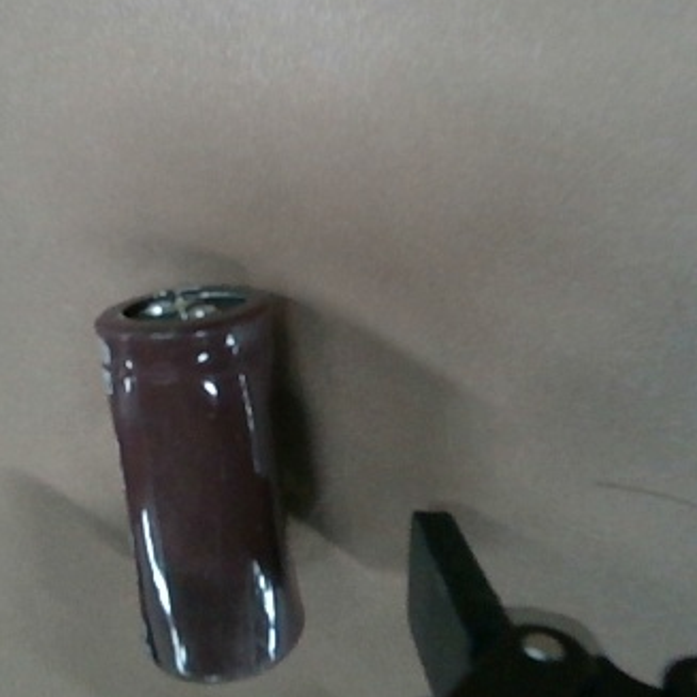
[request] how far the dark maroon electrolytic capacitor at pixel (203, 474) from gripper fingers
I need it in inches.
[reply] Approximately 1.8 in
